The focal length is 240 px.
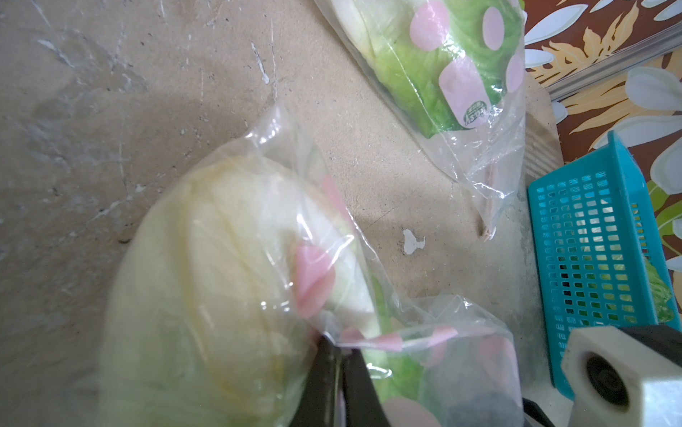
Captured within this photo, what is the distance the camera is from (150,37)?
4.94 inches

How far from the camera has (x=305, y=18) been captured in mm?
186

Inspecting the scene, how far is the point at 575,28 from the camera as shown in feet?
1.492

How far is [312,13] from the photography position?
19.1cm

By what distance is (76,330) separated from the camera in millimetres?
96

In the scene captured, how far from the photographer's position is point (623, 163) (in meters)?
0.285

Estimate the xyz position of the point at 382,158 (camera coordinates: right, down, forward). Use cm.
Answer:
(3.6, -4.5, 21.1)

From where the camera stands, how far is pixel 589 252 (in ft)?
0.991

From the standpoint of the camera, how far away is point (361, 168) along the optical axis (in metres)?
0.195

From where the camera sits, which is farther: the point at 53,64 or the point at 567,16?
the point at 567,16

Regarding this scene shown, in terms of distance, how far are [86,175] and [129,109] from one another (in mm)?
35

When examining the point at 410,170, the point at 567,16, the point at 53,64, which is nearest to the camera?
the point at 53,64

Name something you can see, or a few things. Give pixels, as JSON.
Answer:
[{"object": "green-white chinese cabbage", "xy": [205, 281]}]

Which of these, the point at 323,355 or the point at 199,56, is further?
the point at 199,56

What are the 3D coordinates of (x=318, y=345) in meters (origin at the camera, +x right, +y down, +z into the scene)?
(-0.008, 0.044, 0.087)

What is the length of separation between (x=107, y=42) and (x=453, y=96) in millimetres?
216

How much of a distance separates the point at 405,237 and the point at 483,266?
0.431 ft

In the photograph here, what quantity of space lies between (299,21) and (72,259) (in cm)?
19.2
